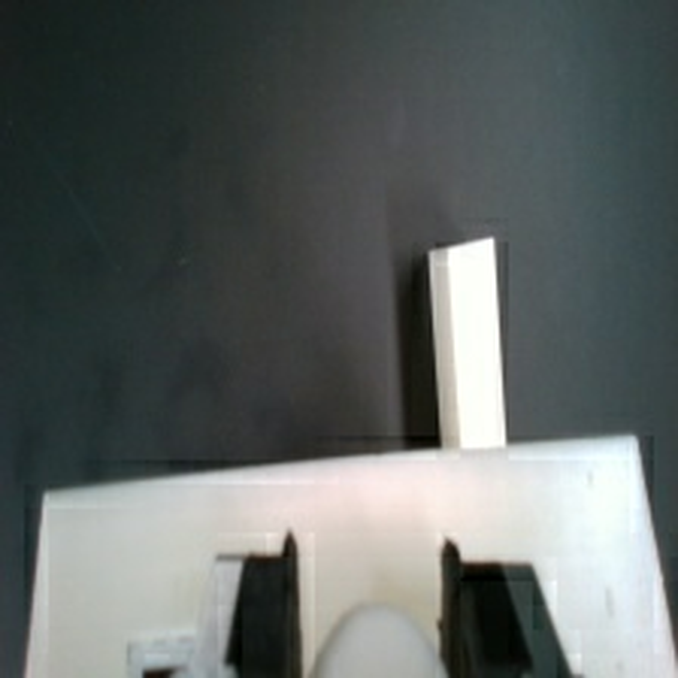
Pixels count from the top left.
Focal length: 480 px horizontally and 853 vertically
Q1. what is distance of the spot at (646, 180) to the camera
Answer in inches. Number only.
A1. 9.5

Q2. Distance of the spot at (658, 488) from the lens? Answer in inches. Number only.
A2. 9.8

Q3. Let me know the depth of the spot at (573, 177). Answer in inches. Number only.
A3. 9.3

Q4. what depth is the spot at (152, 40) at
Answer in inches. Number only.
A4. 8.4

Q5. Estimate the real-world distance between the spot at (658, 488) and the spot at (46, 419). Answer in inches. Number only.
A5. 11.8

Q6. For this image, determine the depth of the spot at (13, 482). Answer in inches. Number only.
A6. 8.5

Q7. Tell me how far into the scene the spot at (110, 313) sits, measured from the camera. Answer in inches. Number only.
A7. 8.6

